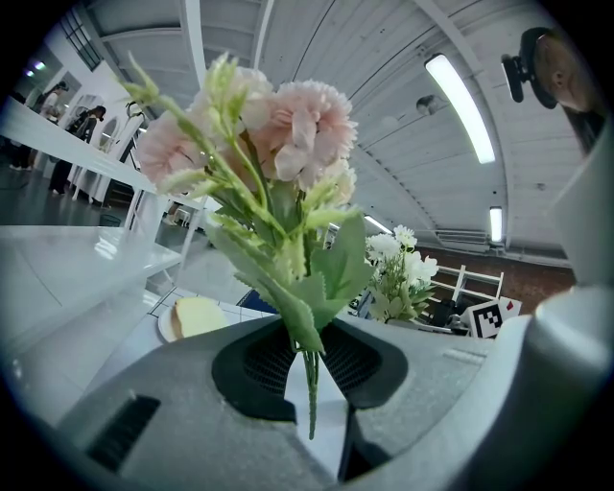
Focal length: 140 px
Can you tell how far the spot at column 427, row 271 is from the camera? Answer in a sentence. The z-distance from the camera to the spot at column 427, row 271 is 0.22 metres.
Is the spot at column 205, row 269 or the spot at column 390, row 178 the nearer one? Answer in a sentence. Between the spot at column 205, row 269 and the spot at column 390, row 178, the one closer to the camera is the spot at column 390, row 178.
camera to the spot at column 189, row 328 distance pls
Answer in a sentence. The z-distance from the camera to the spot at column 189, row 328 is 0.21 metres.
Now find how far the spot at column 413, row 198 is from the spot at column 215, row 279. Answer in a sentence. The 3D distance between the spot at column 215, row 279 and the spot at column 413, row 198 comes to 4.69 metres.
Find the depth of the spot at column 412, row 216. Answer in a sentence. The distance between the lens and the spot at column 412, row 216 is 3.21 metres.
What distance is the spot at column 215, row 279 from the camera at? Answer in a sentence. The range from the camera to the spot at column 215, row 279 is 2.84 metres.
